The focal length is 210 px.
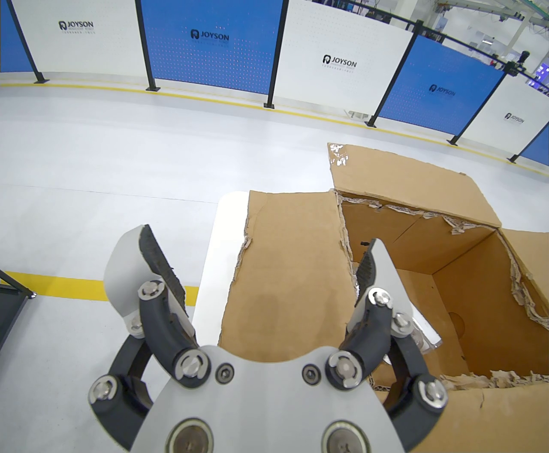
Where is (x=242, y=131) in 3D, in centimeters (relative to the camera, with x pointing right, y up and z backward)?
(-23.0, 99.8, -203.5)

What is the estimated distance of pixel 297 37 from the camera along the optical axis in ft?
6.678

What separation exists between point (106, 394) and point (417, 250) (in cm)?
46.5

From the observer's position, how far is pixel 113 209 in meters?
1.179

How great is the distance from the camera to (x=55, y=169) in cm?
127.9

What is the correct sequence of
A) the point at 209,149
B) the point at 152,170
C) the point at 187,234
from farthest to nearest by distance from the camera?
the point at 209,149, the point at 152,170, the point at 187,234

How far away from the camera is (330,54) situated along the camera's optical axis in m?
2.156

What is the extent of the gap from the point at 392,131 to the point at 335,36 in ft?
4.790

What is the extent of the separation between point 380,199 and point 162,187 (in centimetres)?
138.1

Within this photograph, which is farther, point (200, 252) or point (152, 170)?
point (152, 170)

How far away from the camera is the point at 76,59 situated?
2.020m

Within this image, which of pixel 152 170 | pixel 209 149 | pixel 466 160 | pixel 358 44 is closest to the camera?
pixel 152 170

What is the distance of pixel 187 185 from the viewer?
1.402 m

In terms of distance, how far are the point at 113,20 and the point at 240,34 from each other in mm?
1283

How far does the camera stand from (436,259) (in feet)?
1.303

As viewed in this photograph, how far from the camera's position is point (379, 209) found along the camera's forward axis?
307 millimetres

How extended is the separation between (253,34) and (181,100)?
40.04 inches

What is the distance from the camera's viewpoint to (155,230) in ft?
3.742

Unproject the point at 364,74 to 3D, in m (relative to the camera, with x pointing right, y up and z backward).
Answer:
(1.152, 1.831, -2.298)

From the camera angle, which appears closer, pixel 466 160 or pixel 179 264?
pixel 179 264

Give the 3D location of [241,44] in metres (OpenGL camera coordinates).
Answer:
(-0.263, 1.978, -2.078)

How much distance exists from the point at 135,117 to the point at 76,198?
3.588 feet

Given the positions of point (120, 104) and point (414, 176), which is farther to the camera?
point (120, 104)
